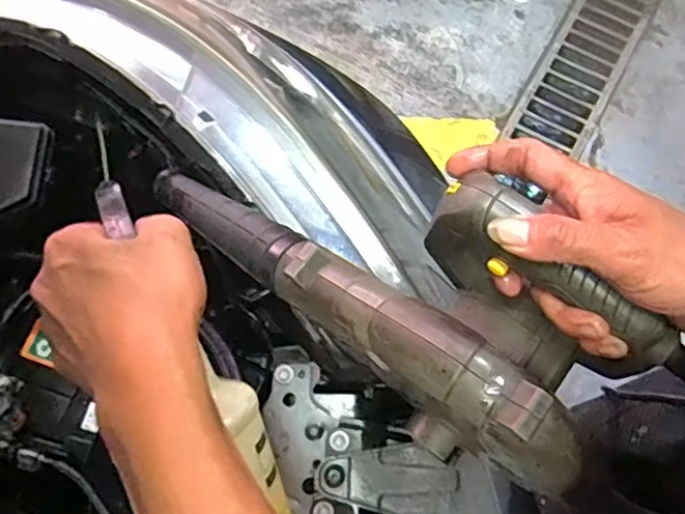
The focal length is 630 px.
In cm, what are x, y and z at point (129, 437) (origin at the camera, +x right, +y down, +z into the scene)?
(-9.0, 7.6, 27.5)

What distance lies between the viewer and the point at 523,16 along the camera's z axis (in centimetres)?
185.4

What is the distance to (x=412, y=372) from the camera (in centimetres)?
35.4

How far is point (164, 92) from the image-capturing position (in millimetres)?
592

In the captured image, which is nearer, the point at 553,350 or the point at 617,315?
the point at 617,315

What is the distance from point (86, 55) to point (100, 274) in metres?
0.35

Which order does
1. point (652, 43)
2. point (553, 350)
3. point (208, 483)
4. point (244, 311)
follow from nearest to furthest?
point (208, 483)
point (553, 350)
point (244, 311)
point (652, 43)

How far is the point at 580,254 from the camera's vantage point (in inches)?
11.70

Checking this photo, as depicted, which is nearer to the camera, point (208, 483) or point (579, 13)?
point (208, 483)

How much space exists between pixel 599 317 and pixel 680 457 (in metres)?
0.20

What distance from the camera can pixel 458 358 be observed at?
34.1cm

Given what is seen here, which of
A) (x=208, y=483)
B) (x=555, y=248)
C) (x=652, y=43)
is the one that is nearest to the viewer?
(x=208, y=483)

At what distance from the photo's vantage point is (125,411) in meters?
0.28

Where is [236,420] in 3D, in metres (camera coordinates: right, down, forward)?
(-0.059, 0.092, 0.362)

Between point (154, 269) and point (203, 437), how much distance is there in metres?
0.09

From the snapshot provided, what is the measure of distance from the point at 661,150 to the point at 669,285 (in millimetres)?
1605

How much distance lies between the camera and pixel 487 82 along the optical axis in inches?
69.24

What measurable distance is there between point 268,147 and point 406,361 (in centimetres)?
31.9

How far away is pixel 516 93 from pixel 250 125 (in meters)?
1.31

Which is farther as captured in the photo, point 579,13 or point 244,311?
point 579,13

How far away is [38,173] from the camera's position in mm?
605

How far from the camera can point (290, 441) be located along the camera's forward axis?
59.1 centimetres

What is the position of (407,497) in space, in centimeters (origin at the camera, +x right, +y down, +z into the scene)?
(6.0, 21.9, 57.6)
